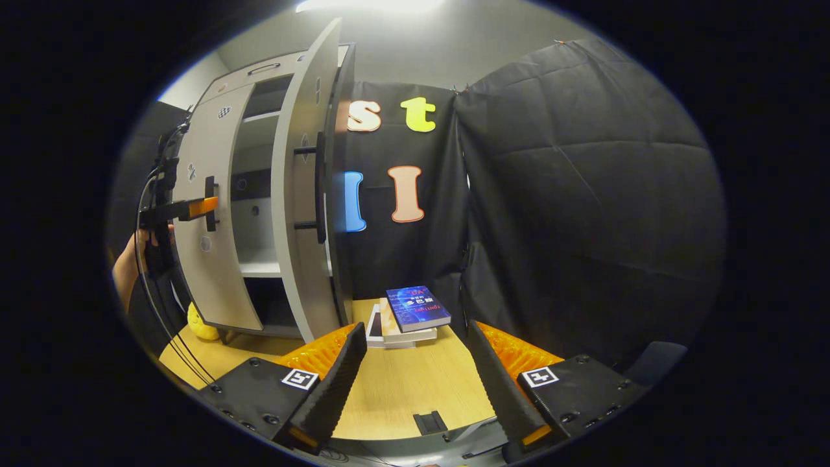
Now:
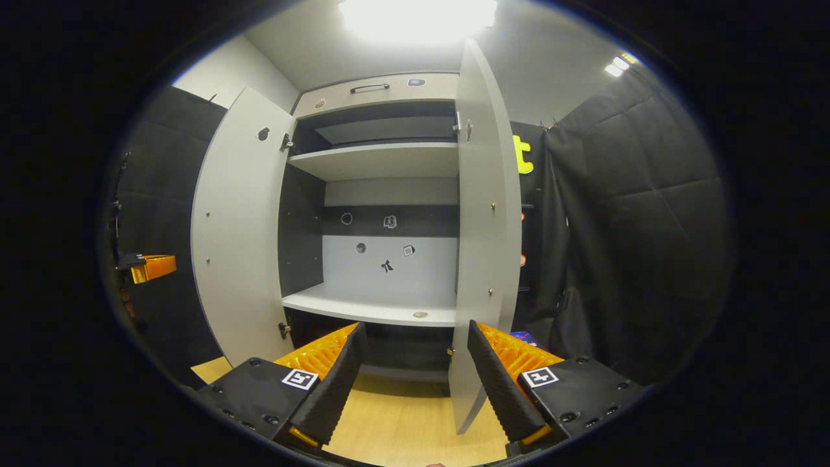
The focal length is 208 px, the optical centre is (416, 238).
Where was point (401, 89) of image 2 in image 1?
[289, 65]
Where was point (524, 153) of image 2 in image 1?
[427, 113]
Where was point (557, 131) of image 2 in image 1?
[466, 94]
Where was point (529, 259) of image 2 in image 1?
[428, 214]
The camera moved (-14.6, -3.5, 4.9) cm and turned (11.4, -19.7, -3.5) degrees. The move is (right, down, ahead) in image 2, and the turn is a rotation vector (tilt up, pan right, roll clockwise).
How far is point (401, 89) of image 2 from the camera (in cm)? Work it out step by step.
In image 1: (289, 65)
Lens distortion: too large to triangulate
Depth by eye ≈ 39.8 cm
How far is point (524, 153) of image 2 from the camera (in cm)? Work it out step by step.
In image 1: (427, 113)
Lens distortion: too large to triangulate
Depth by eye ≈ 92.8 cm
